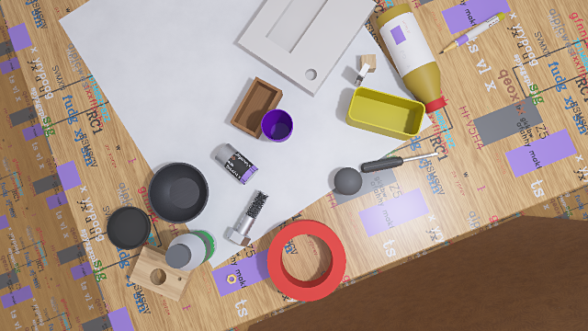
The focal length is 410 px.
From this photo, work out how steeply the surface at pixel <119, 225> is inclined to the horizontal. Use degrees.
1
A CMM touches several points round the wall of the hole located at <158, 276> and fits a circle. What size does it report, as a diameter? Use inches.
1
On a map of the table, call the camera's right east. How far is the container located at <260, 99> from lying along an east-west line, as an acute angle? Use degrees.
61
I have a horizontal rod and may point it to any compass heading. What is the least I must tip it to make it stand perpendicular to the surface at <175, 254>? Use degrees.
90
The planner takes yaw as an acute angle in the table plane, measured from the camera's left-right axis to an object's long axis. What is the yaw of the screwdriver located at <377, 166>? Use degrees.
11
